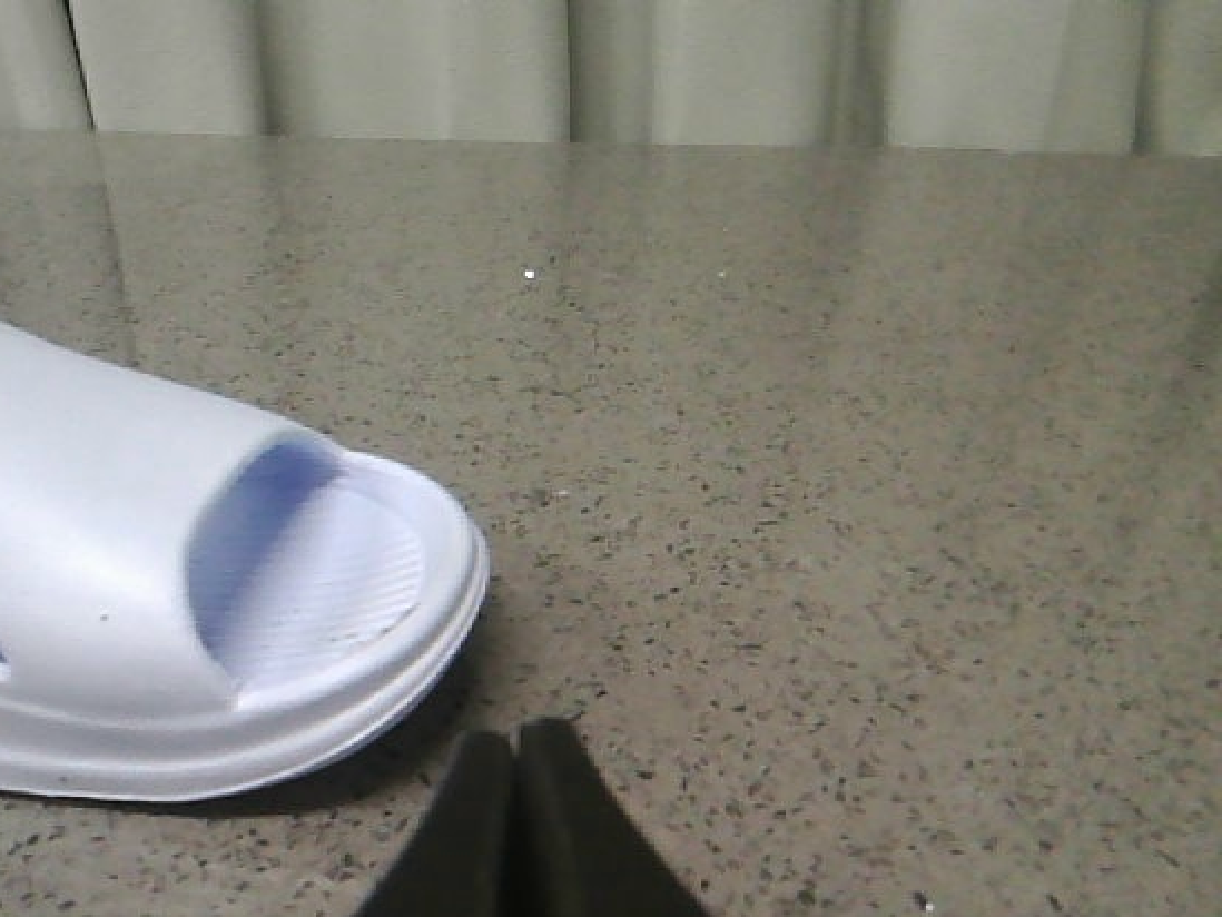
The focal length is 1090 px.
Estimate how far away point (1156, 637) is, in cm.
23.0
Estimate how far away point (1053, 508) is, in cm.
27.4
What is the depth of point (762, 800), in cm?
19.1
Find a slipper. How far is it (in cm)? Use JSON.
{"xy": [112, 579], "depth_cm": 17.7}
